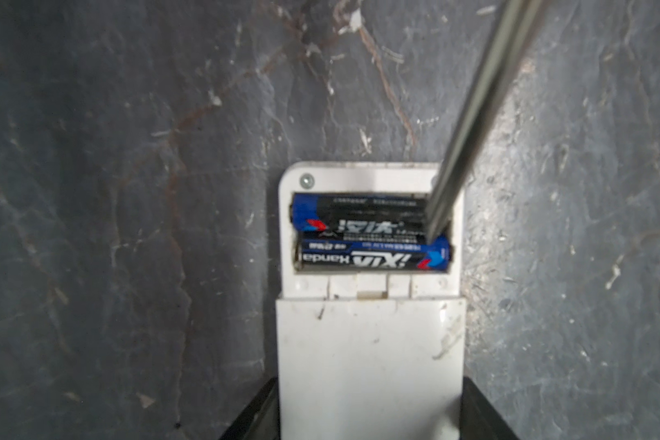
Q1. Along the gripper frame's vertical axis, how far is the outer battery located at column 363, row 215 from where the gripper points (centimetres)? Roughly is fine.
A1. up: 6 centimeters

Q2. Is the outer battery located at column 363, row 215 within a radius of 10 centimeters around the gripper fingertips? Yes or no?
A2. yes

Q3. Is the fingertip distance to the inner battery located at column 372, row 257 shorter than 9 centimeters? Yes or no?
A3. yes

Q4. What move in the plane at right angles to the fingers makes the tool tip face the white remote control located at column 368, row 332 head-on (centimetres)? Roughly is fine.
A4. right: 0 centimeters, then up: 3 centimeters

